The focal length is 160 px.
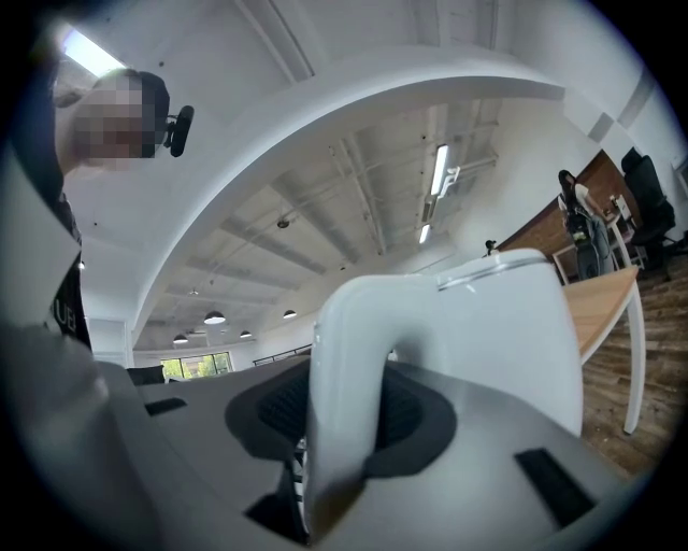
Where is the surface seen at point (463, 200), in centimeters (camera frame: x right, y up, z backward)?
(379.8, 246.0, -429.6)

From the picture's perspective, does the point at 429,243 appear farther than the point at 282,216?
Yes

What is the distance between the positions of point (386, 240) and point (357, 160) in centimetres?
403.2

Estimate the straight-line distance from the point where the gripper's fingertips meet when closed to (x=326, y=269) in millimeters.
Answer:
7353

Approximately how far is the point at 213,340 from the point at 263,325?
2.618 m

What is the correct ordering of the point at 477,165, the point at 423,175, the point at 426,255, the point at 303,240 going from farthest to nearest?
the point at 426,255 > the point at 303,240 > the point at 423,175 > the point at 477,165

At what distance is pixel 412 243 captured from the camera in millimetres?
6682

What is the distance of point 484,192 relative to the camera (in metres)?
3.278

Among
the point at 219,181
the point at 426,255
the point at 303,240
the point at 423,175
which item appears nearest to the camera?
the point at 219,181

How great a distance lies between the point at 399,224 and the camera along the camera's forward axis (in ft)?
17.552

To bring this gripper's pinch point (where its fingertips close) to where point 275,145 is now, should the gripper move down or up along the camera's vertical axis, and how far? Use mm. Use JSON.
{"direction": "up", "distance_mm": 922}

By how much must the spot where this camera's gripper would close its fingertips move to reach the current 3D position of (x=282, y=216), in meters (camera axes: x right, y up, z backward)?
(-1.110, 1.088, -2.497)

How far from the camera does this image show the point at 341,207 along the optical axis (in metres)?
3.842

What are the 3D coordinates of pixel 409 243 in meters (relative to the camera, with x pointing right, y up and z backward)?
(2.723, 1.432, -6.736)

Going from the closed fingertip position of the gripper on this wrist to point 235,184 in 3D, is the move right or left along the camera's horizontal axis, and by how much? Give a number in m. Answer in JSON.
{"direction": "left", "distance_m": 0.822}

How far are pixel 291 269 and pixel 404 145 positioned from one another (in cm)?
529.7

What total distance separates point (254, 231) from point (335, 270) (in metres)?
4.172

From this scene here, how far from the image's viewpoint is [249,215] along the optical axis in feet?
10.289

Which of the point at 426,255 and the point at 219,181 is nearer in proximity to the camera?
the point at 219,181

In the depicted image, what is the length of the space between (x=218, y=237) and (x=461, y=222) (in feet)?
24.310

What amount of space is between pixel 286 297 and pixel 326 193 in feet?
19.103

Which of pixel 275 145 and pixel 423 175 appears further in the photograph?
pixel 423 175

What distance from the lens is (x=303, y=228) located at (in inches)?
156.66

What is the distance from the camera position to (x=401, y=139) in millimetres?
2364

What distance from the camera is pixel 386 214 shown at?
4602 millimetres

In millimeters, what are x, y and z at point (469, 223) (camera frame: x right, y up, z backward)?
(4106, 1785, -4527)

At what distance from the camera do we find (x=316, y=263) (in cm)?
652.4
